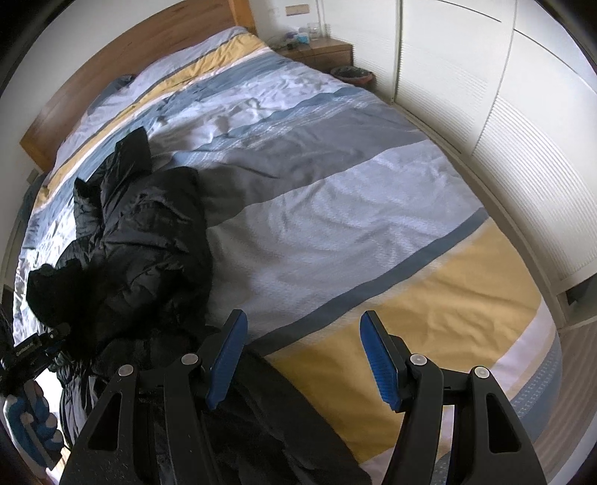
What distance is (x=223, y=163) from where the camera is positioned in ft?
1.259

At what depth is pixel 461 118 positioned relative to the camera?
0.694 meters

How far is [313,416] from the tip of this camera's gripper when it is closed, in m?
0.133

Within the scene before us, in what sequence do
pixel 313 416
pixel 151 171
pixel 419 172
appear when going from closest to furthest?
pixel 313 416, pixel 419 172, pixel 151 171

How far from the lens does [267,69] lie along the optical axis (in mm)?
615

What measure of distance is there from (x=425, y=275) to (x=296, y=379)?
0.202m

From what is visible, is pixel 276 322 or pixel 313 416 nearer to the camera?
pixel 313 416

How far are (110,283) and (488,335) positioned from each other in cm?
49.6

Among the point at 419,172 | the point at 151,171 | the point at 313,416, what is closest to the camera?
the point at 313,416

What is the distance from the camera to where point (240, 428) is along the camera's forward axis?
18.4cm

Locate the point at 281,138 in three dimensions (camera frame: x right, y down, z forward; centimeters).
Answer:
(-4.3, -22.5, 39.8)

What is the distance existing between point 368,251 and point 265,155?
252 mm

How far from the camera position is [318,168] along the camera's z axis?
1.159ft

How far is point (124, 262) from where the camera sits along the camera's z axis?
22.7cm

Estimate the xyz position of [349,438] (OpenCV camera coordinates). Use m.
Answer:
(0.051, 0.207, 0.194)

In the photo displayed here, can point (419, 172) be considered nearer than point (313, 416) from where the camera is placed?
No

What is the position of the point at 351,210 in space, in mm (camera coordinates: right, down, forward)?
(67, -63, 314)

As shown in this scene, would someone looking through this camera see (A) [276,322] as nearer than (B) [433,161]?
Yes

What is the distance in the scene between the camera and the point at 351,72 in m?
1.037

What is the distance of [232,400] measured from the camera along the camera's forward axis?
0.628ft

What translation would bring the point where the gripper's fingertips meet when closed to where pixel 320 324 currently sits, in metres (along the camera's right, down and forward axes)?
(0.017, 0.042, 0.123)

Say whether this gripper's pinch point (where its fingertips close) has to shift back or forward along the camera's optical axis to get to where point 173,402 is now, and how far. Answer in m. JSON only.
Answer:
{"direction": "back", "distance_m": 0.080}

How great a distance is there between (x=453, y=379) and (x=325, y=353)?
0.617ft

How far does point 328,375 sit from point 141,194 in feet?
1.213

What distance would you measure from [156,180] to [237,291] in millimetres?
229

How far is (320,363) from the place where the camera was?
234 mm

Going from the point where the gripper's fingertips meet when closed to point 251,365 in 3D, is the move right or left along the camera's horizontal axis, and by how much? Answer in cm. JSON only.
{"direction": "left", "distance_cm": 5.3}
